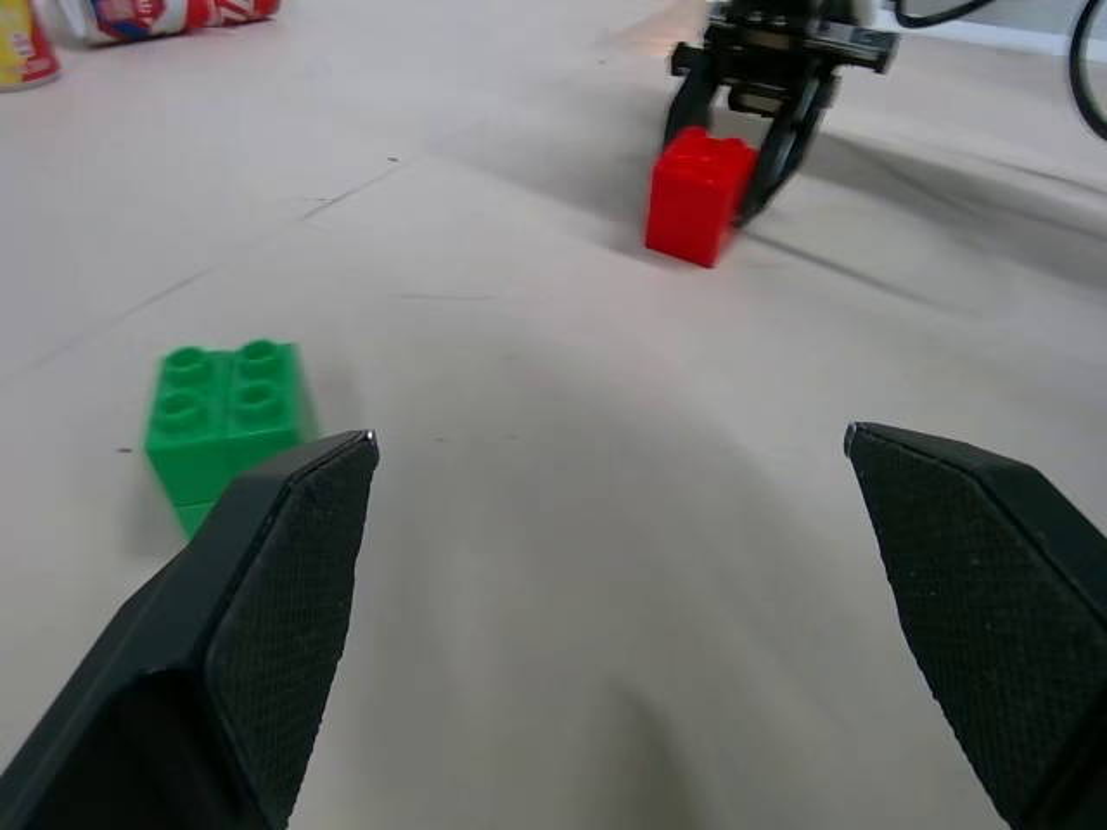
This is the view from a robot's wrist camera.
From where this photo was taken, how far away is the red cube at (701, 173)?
Roughly 25.7 centimeters.
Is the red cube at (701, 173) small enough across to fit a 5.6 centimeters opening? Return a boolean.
True
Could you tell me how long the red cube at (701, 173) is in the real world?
Roughly 4.8 centimeters at its longest.
